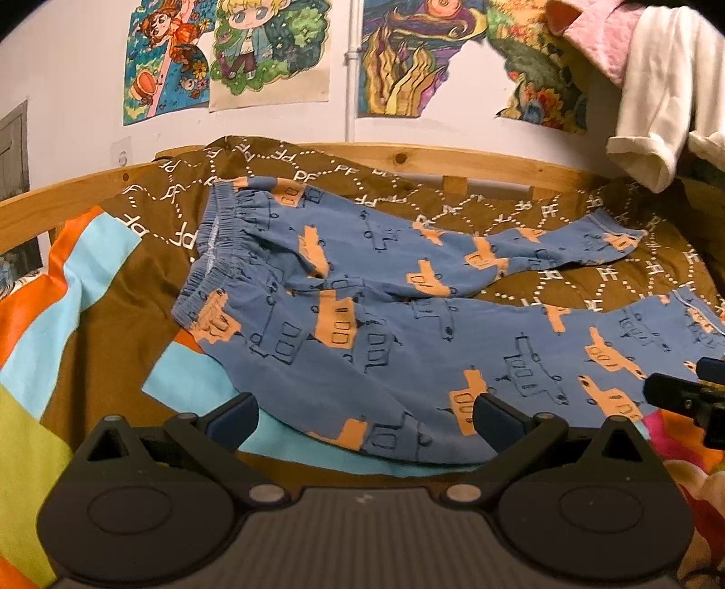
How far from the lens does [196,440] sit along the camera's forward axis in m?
0.08

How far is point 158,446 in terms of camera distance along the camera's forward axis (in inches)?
3.01

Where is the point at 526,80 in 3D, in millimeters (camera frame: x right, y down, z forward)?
(351, -514, 544)

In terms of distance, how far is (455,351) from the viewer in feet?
1.02

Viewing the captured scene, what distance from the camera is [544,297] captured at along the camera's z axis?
363mm

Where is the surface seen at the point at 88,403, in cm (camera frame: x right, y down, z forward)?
(-16.5, 5.2, 14.4)

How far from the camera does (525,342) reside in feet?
1.04

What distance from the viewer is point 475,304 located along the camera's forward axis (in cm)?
34.7

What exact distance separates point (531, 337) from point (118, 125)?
3.143ft

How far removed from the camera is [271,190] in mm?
387

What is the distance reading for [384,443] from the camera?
8.47 inches

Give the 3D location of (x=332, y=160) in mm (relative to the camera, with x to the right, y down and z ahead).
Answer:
(-56, -255, 513)

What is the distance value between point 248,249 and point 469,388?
248mm

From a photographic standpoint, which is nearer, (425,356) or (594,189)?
(425,356)

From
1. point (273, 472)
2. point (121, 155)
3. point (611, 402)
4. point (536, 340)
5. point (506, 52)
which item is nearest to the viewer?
point (273, 472)

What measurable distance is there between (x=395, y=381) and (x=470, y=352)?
0.09m

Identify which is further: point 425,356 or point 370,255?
point 370,255

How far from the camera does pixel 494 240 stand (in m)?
0.42

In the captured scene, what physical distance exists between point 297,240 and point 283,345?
0.12 metres

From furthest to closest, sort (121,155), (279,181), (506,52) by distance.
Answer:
(121,155) → (506,52) → (279,181)

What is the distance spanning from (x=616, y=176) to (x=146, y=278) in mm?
957

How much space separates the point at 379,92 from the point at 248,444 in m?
0.66

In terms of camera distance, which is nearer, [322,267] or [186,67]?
[322,267]
